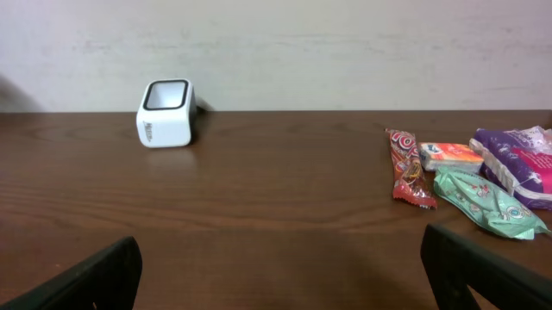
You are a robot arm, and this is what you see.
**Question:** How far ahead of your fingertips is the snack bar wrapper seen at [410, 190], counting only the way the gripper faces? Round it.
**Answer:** Approximately 0.22 meters.

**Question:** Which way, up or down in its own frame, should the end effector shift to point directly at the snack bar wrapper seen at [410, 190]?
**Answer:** It's down in the gripper's frame.

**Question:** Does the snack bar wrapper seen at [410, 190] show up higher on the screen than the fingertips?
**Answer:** Yes.

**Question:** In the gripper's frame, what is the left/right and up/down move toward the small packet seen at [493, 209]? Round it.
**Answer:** The gripper should go 0.24 meters to the right and 0.11 meters down.

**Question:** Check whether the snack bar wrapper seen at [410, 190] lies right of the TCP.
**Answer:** yes

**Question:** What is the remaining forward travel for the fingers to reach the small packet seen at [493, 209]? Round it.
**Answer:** Estimated 0.18 meters.

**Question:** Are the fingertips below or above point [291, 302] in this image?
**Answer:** In the image, the fingertips are above point [291, 302].

